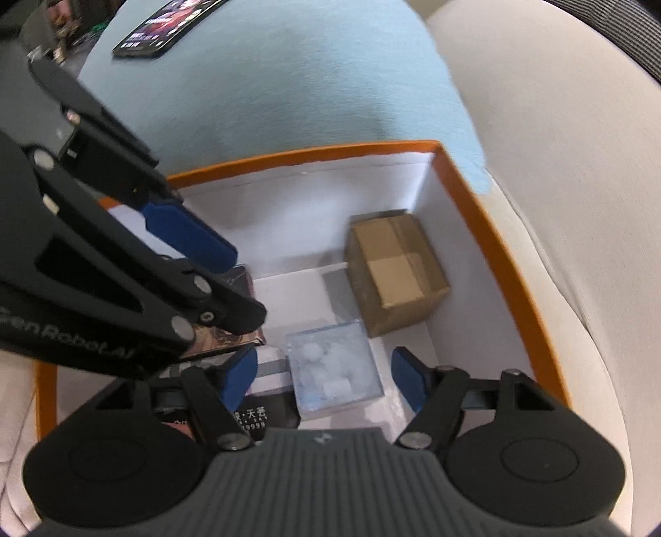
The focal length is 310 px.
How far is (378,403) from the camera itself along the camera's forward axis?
0.658ft

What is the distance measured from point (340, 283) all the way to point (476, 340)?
11.7 cm

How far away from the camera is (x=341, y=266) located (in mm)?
249

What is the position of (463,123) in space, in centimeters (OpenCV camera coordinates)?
(13.8, -17.2, 28.0)

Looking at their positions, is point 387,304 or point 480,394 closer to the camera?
point 480,394

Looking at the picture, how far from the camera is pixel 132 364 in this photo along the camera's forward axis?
6.2 centimetres

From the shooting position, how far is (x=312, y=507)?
40mm

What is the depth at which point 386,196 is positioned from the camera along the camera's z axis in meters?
0.192

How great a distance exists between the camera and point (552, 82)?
267mm

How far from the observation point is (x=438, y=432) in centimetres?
6.0

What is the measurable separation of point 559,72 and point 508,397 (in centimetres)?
43.9

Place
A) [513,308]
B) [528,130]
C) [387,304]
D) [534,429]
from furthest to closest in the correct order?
1. [528,130]
2. [387,304]
3. [513,308]
4. [534,429]

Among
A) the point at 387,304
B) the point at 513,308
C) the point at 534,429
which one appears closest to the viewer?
the point at 534,429

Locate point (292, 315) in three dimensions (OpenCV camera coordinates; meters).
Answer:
(-0.032, 0.024, 0.228)

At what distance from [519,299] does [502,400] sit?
0.065 m

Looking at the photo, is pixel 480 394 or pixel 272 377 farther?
pixel 272 377

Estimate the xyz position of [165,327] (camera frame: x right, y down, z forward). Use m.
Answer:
(-0.040, 0.011, 0.065)

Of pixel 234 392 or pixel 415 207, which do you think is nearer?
pixel 234 392

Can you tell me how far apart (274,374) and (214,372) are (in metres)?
0.103

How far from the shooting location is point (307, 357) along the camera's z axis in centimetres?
17.6

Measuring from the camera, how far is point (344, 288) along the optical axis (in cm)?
24.3

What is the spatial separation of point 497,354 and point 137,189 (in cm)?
18.6
